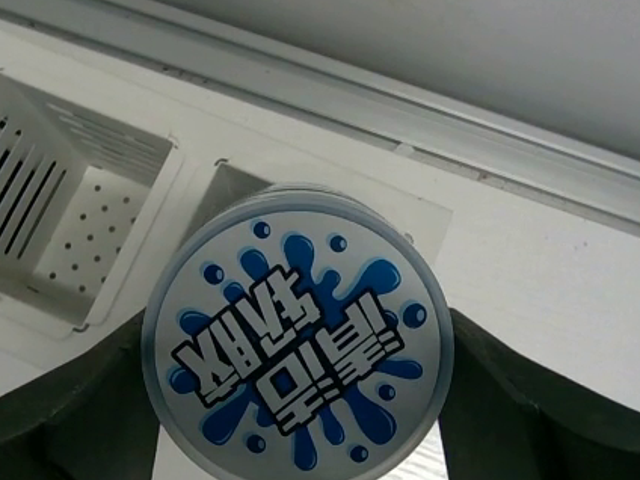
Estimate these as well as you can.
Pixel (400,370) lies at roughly 5 inches from the camera.
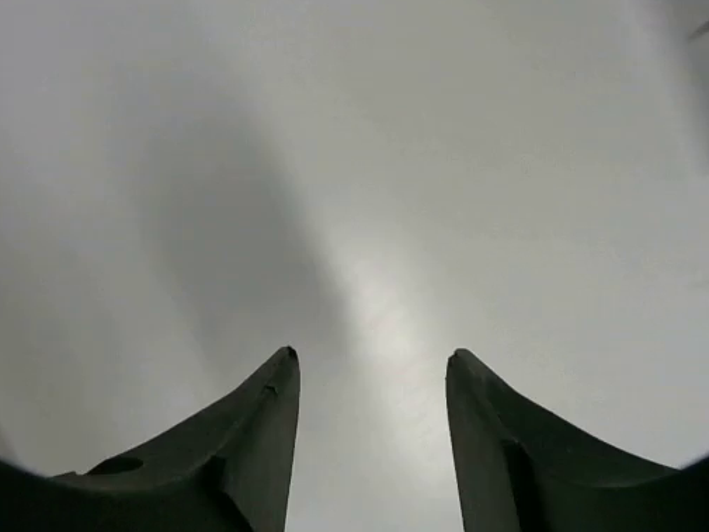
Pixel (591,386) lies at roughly 15 inches from the camera.
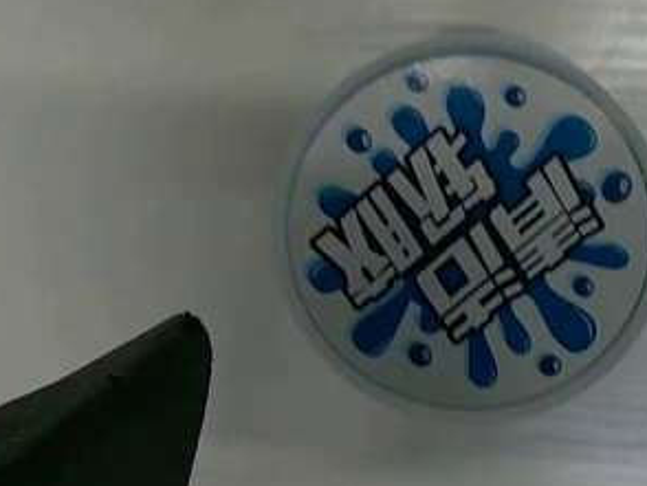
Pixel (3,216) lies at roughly 9 inches from the camera.
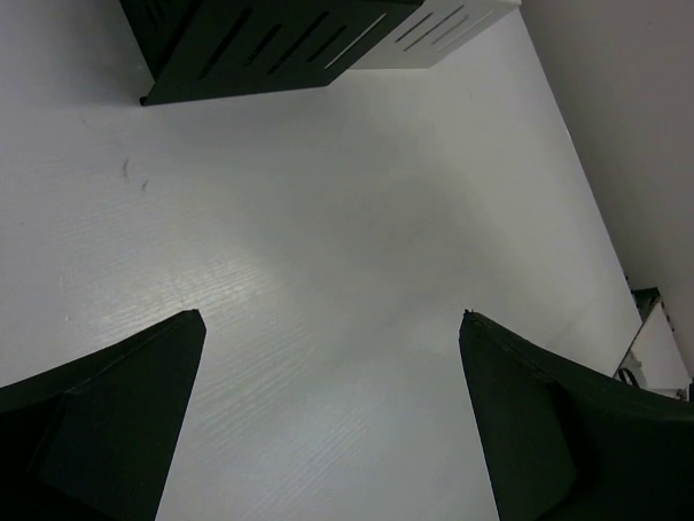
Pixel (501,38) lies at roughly 28 inches from the camera.
